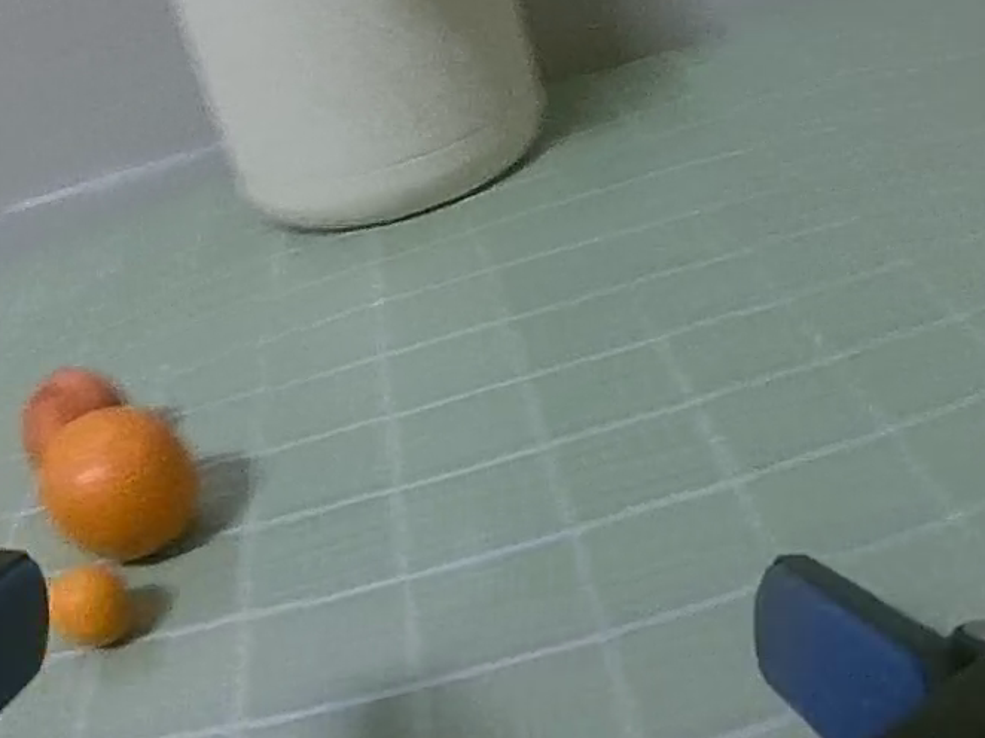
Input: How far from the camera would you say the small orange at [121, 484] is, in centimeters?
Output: 24.9 cm
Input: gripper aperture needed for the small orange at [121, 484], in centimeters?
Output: 3.7 cm
